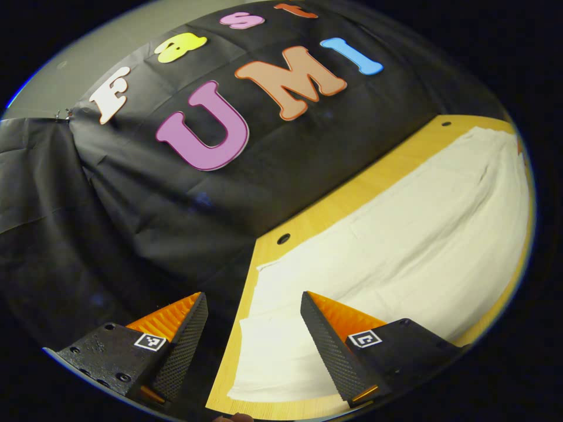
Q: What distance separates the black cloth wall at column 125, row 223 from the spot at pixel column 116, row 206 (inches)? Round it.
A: ~4 inches
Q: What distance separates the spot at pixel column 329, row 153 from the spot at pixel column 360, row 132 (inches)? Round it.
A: ~6 inches
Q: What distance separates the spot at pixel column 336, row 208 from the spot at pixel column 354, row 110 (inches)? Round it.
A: ~16 inches
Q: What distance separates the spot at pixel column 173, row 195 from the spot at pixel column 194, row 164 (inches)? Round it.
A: ~6 inches
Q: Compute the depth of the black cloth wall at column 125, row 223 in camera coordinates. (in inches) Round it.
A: ~22 inches
